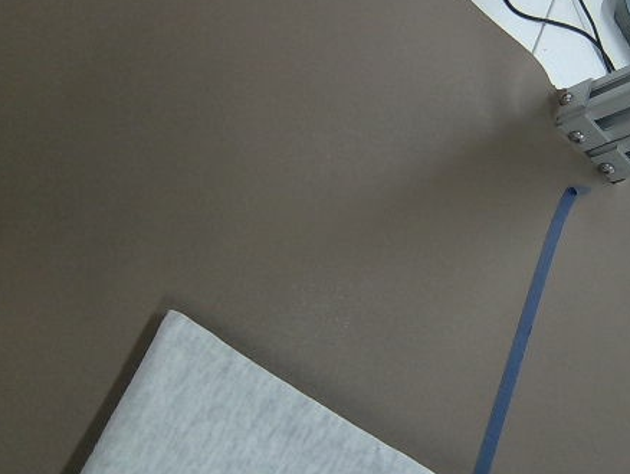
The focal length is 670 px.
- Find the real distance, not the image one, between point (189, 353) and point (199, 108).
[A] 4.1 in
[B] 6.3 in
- [A]
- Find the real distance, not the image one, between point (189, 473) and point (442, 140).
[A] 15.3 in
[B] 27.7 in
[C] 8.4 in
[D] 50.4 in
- [C]
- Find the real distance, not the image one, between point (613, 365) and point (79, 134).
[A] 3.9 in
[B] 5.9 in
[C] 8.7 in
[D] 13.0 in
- [D]
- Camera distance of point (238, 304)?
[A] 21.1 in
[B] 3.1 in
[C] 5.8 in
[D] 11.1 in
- [D]
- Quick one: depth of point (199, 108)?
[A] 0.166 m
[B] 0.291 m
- [B]
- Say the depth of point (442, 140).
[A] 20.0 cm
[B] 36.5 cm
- [B]
